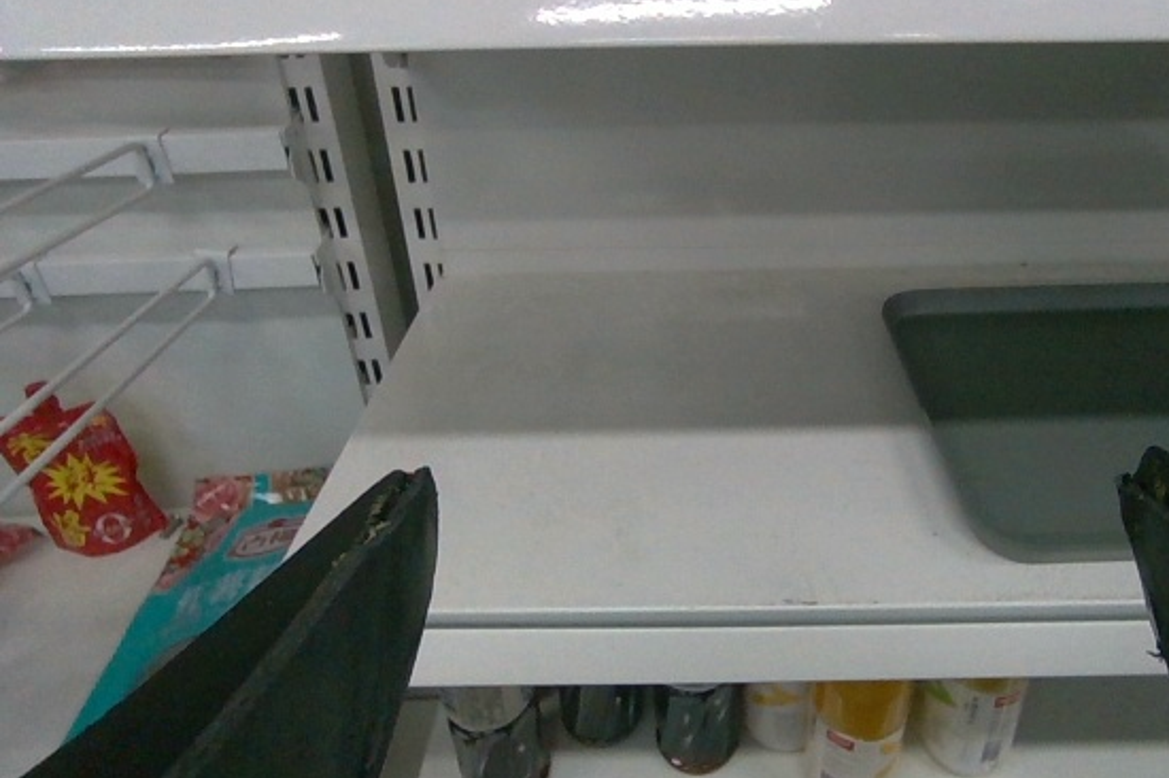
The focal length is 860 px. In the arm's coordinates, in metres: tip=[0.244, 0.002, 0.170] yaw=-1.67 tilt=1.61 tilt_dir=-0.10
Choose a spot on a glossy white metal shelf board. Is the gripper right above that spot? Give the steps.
Glossy white metal shelf board: pixel (636, 430)
Where the gripper would land: below the image
Error right in the image ≈ -0.044 m
Error up in the image ≈ 0.342 m
Image right, in the arm's axes = (cos(yaw), sin(yaw)) = (cos(-1.67), sin(-1.67)) = (-0.099, -0.995)
Image up, in the arm's axes = (-sin(yaw), cos(yaw)) = (0.995, -0.099)
Move = error right * image right + error up * image up = -0.044 * (-0.099, -0.995) + 0.342 * (0.995, -0.099) = (0.345, 0.010) m
New position = tip + move = (0.244, 0.002) + (0.345, 0.010) = (0.589, 0.012) m
Distance to move = sqrt(0.345^2 + 0.010^2) = 0.345 m
Lined up (within 0.02 m)? 0.345 >= 0.02, so no
